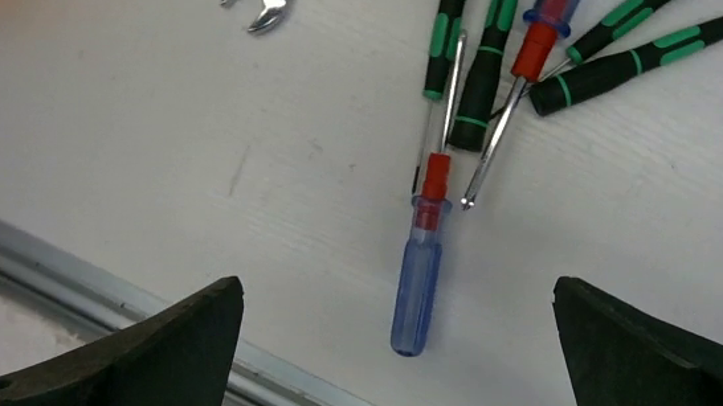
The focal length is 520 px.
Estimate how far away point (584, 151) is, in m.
0.253
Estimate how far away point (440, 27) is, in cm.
24.9
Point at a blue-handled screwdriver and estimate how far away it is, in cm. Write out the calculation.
Location: (424, 249)
Edges: (406, 356), (459, 32)
Size in the image = sqrt((459 - 406)^2 + (356 - 32)^2) = 328 px
Actual size: about 16.2 cm
Distance = focal length * actual size / size in the image = 520 * 16.2 / 328 = 25.7 cm
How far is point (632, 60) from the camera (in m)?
0.235
